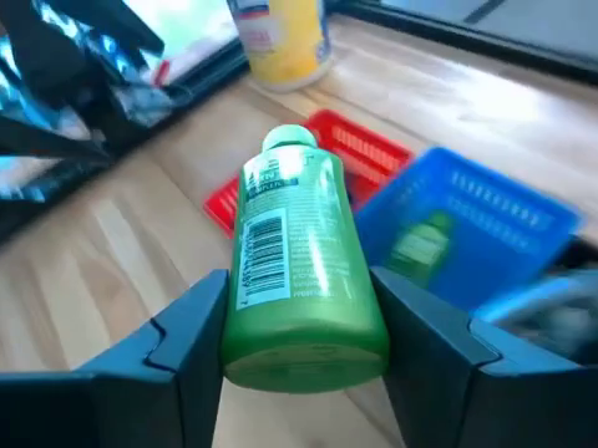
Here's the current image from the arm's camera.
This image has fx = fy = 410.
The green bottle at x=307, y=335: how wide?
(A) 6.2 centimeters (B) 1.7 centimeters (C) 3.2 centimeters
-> C
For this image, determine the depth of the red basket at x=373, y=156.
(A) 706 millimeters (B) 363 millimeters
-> B
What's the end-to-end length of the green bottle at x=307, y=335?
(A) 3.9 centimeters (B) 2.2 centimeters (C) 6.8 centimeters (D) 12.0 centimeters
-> C
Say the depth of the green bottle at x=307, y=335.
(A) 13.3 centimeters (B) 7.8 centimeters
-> B
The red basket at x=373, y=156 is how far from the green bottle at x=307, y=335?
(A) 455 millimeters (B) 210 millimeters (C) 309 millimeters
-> C
